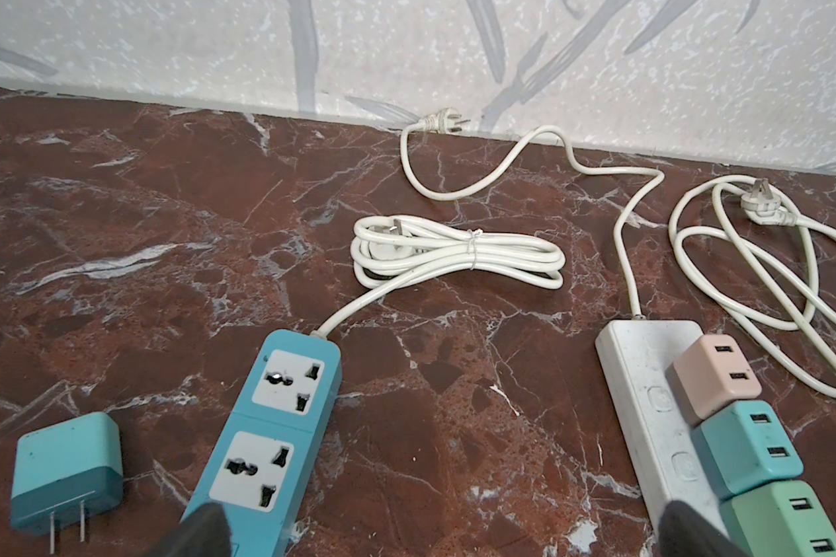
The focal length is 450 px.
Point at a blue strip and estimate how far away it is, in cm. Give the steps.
Pixel: (257, 541)
Endpoints: (199, 481), (296, 518)
Size in pixels = sqrt((296 - 199)^2 + (518 - 481)^2) = 104 px
Physical size: about 5.4 cm
Depth = focal length * physical size / size in pixels = 450 * 5.4 / 104 = 23.4 cm
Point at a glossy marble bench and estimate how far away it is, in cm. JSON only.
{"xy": [462, 429], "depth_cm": 30.2}
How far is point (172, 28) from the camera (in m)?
0.429
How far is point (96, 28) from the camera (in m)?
0.425
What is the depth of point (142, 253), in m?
0.340
